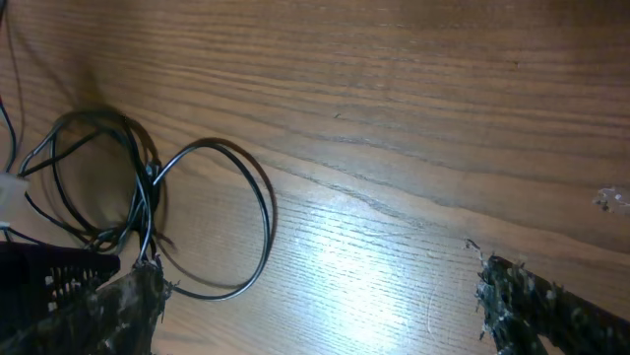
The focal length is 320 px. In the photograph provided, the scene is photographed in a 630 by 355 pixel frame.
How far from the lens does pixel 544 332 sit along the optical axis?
70mm

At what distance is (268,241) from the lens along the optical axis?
0.27 meters

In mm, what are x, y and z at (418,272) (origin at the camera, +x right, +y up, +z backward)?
(78, -70, -232)

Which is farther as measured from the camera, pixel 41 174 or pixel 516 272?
pixel 41 174

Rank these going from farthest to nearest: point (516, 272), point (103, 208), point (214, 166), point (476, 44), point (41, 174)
1. point (41, 174)
2. point (103, 208)
3. point (214, 166)
4. point (476, 44)
5. point (516, 272)

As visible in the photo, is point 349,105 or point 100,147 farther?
point 100,147

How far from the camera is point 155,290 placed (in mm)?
93

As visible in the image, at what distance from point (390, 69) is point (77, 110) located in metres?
0.30

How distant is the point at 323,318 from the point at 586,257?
191 millimetres

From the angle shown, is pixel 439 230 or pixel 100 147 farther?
pixel 100 147

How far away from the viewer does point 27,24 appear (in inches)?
12.18

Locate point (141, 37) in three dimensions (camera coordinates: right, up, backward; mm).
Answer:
(-143, 116, -266)

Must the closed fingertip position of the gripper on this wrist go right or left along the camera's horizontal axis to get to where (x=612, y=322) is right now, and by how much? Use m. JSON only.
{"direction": "right", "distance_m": 0.055}

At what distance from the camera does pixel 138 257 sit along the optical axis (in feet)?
1.09

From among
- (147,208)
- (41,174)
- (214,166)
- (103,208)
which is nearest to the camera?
(214,166)

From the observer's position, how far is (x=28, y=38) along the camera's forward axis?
31.4 cm

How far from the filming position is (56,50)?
0.30m

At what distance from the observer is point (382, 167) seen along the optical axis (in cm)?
22.2

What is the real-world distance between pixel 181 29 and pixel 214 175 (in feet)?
0.39

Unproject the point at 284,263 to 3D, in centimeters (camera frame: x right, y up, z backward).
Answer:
(-2.3, -7.5, -27.3)

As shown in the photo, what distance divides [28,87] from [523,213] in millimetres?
466

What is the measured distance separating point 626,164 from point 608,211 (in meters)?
0.03

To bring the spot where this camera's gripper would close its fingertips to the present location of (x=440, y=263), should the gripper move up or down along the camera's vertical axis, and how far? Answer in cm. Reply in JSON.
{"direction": "down", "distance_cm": 2.7}

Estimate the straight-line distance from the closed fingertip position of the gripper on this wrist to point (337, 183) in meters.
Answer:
0.15

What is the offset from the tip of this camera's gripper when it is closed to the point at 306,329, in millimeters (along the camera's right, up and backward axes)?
(-5, -102, -189)

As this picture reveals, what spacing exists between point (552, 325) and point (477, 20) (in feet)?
0.56

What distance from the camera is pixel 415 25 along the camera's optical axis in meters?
0.19
